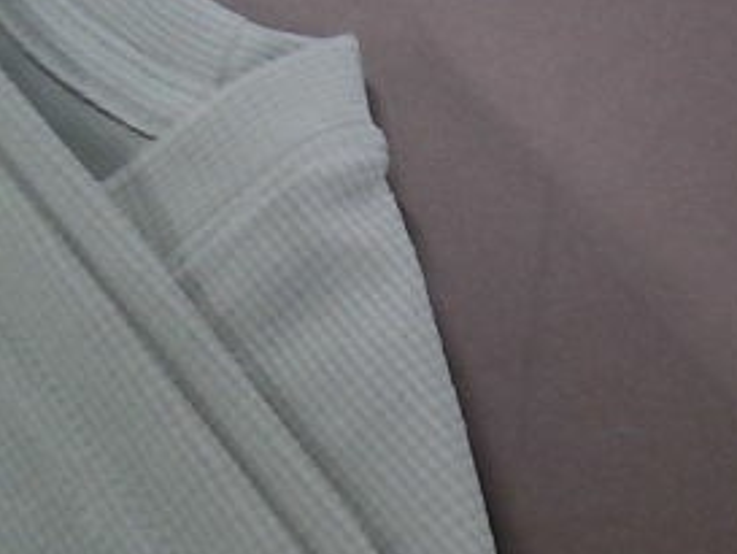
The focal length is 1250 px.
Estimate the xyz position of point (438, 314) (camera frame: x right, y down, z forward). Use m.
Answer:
(0.011, 0.006, 0.204)

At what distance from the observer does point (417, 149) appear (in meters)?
0.209

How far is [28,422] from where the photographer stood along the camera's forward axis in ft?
0.663

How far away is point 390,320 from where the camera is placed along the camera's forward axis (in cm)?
20.1

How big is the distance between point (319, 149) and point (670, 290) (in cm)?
6.1

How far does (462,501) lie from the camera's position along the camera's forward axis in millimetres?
193

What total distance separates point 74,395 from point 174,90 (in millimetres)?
53

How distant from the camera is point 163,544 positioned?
0.634 feet

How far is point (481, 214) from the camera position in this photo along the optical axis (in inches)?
8.08

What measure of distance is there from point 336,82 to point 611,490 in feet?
0.263

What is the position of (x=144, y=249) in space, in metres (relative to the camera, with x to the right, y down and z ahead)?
(-0.036, -0.004, 0.202)

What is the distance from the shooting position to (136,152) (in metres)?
0.212

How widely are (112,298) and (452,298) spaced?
0.055 meters

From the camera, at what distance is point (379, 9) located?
0.213 metres

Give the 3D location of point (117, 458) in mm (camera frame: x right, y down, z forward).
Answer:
(-40, 29, 197)

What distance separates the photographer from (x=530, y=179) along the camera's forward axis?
205 mm

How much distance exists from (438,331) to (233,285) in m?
0.034
